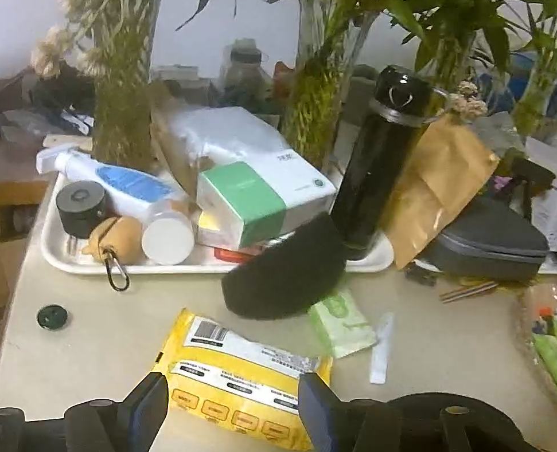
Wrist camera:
Of the black flask at (381, 161) and the black soft cap at (287, 273), which sits deeper in the scene?

The black flask.

How far does the yellow soft pack at (244, 379) lie from the point of view of this shot?

0.307 m.

Now find how far the black flask at (381, 161) is from the wicker basket at (530, 305).

0.312 m.

Compute the depth of the wicker basket at (530, 305) in camera coordinates.

0.530 m.

I'm trying to figure out if the white tray at (54, 253) or the beige table at (100, 339) is closer to the camera. Which?

The beige table.

Estimate how far the yellow soft pack at (244, 379) lies from the black soft cap at (287, 273) in the physical scene.

0.120 m.

How far away does the point at (230, 187) sit from the point where this was shot?

0.447 m.

Let me check the distance from the beige table at (100, 339) to the white tray at (54, 253).

0.124 m.

